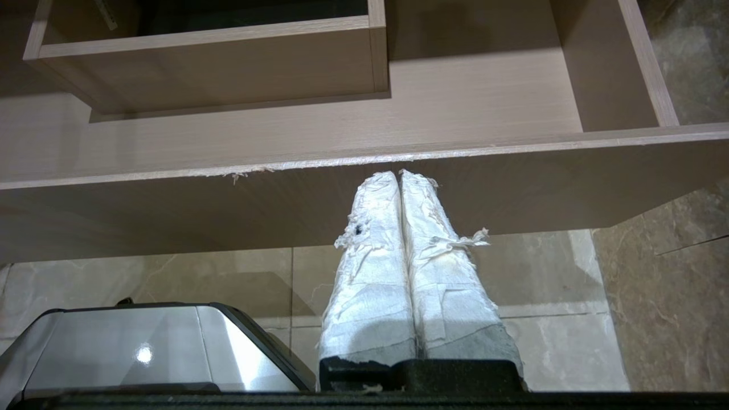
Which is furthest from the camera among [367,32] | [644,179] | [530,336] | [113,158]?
[530,336]

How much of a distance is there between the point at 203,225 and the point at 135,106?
0.818 feet

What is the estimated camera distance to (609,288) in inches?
23.97

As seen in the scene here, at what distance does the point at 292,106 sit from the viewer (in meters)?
0.487

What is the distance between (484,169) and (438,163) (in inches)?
1.46

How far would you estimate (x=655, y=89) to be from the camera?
33.5 cm

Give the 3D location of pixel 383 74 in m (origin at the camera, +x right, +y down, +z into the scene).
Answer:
(0.022, -0.164, 0.454)

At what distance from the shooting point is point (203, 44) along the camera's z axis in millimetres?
393

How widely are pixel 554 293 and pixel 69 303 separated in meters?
0.871

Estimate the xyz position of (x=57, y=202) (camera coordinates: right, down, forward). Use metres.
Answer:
(-0.248, -0.004, 0.292)

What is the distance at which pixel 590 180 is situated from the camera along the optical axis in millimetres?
298

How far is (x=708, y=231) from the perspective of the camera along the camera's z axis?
41.5cm

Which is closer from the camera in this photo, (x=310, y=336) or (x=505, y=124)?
(x=505, y=124)

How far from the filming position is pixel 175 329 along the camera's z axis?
17.20 inches

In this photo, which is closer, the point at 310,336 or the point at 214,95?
the point at 214,95

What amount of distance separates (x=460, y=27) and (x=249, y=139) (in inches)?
12.95

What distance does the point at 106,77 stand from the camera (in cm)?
43.7

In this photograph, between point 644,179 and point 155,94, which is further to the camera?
point 155,94

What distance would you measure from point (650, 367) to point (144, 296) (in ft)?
2.761

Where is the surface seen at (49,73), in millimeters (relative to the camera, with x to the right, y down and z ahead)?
(-368, -156, 424)

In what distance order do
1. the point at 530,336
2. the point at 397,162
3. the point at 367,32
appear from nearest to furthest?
the point at 397,162 < the point at 367,32 < the point at 530,336

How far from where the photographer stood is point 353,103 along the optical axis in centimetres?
48.2

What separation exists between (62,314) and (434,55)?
572mm
